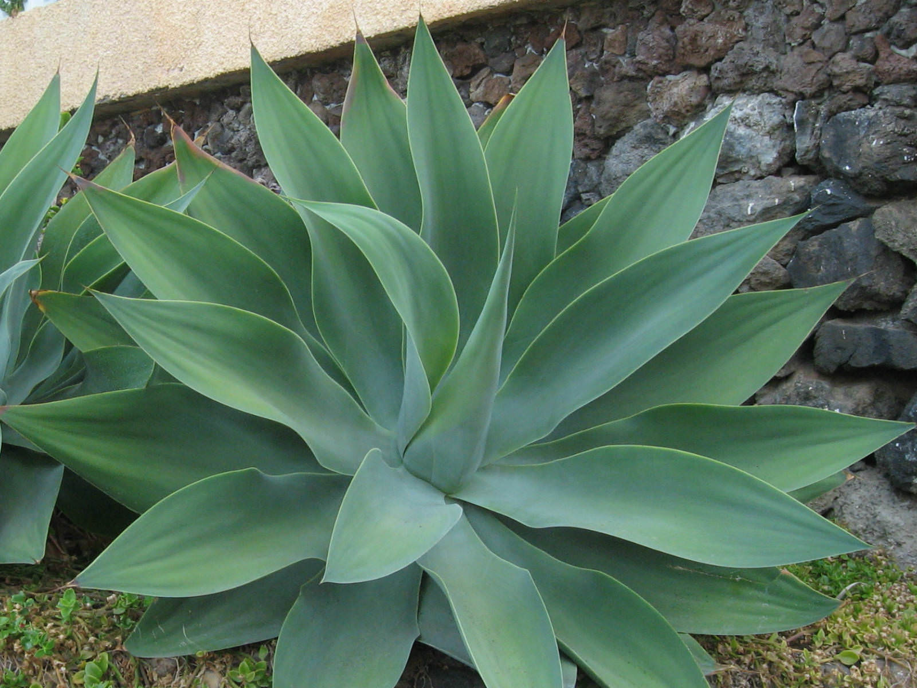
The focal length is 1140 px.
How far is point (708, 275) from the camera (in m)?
1.388
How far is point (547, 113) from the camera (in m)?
1.563
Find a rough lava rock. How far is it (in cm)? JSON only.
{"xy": [754, 203], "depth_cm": 216.5}
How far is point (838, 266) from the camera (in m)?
2.073
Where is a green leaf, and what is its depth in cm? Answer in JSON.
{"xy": [672, 521], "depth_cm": 129.9}
